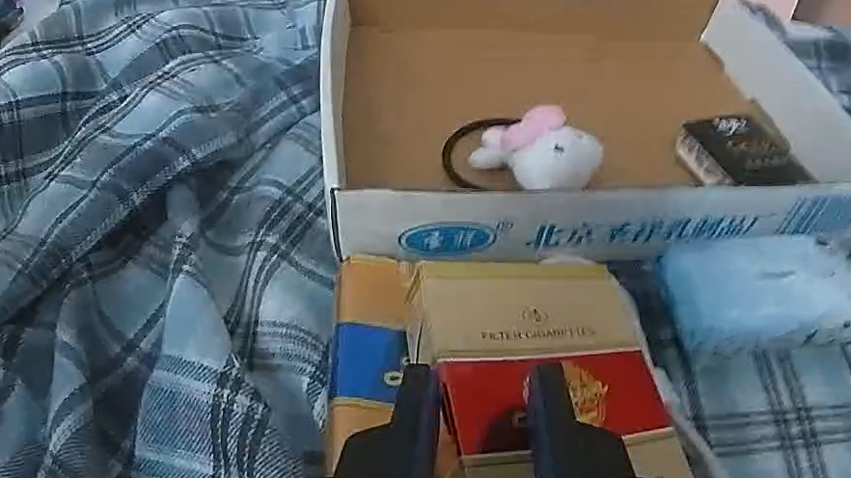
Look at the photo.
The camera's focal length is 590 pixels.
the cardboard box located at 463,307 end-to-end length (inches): 2
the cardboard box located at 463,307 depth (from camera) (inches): 6
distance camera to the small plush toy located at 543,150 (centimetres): 22
